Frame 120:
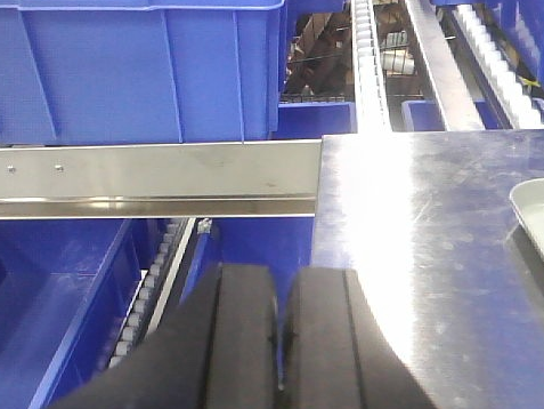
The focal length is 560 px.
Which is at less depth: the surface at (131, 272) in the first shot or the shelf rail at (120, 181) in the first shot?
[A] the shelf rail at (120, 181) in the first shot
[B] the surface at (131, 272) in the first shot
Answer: [A] the shelf rail at (120, 181) in the first shot
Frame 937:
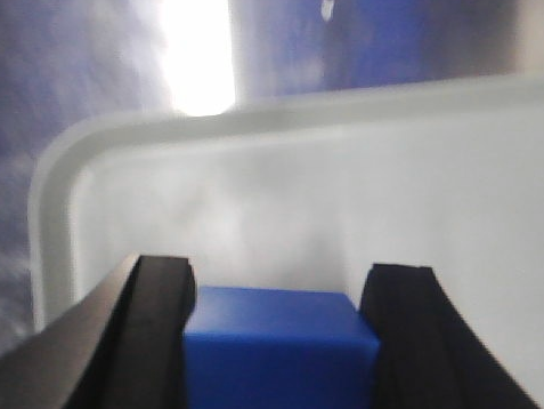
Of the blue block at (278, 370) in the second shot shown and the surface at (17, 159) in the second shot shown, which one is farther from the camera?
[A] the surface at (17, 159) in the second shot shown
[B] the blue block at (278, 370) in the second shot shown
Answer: [A] the surface at (17, 159) in the second shot shown
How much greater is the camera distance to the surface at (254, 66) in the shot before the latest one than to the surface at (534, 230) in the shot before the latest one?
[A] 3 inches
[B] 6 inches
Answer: [B] 6 inches
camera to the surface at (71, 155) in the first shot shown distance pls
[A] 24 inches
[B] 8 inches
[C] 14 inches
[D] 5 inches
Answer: [A] 24 inches
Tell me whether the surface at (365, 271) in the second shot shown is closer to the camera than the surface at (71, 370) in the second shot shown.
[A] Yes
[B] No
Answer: [B] No
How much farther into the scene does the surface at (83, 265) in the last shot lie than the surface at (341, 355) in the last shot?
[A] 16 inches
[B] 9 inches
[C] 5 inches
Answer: [C] 5 inches
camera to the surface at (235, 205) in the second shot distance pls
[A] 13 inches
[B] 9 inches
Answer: [B] 9 inches
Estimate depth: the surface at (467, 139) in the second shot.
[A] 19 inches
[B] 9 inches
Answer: [B] 9 inches
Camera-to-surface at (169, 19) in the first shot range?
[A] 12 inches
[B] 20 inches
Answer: [B] 20 inches
